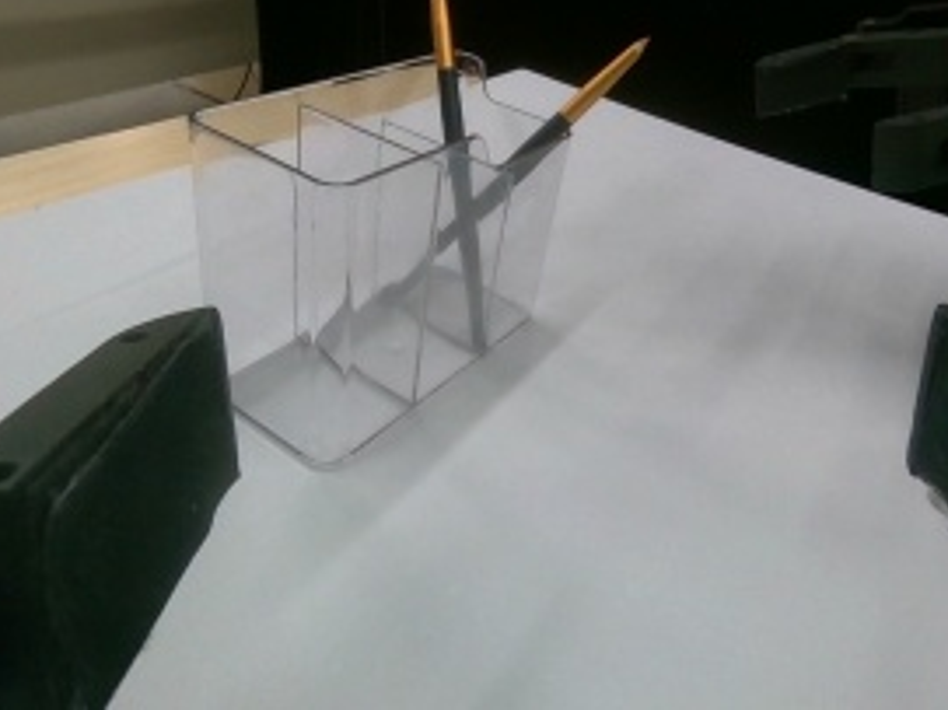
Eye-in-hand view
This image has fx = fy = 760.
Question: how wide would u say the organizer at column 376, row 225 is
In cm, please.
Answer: 12.8 cm

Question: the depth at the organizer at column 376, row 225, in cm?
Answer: 20.5 cm

